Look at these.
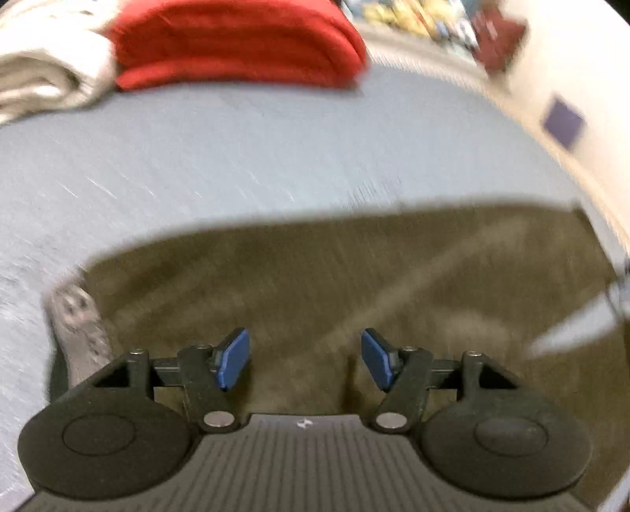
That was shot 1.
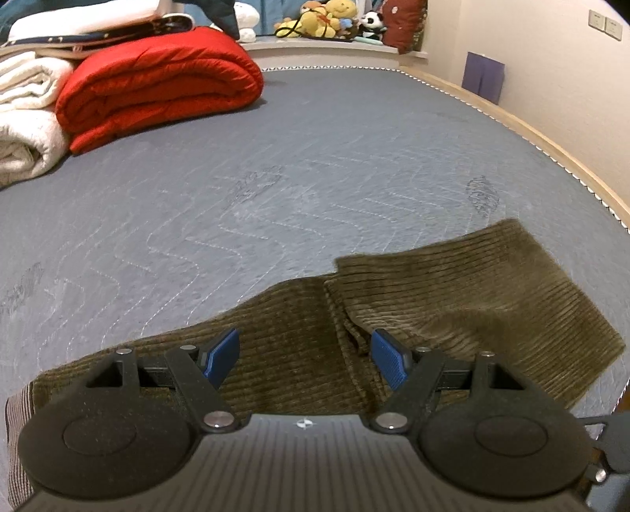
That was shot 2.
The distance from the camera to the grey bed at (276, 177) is 520 millimeters.
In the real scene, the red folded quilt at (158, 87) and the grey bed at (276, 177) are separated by 477 millimeters, point to point.
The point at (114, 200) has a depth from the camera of 477 millimeters.
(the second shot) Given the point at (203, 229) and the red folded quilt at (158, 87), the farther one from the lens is the red folded quilt at (158, 87).
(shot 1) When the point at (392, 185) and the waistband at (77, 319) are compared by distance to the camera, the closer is the waistband at (77, 319).
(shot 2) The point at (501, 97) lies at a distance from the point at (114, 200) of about 1722 millimeters.
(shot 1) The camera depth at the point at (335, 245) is 289 millimeters.
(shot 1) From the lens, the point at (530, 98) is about 1052 millimeters away.
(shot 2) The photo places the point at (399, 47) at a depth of 1217 millimeters.
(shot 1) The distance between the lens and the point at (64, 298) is 174 millimeters.
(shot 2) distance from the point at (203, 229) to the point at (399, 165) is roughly 409 millimeters
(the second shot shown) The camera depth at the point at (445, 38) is 1171 millimeters.
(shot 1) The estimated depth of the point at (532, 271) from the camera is 321 millimeters.
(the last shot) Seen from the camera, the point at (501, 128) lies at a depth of 880 millimeters.
